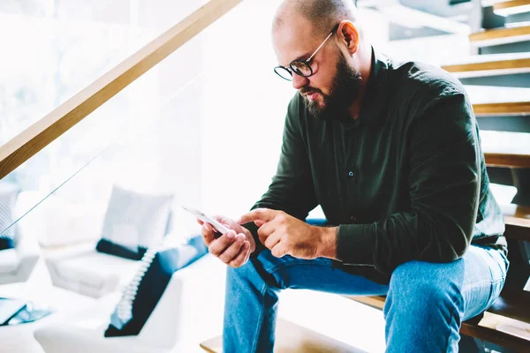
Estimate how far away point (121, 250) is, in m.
3.27
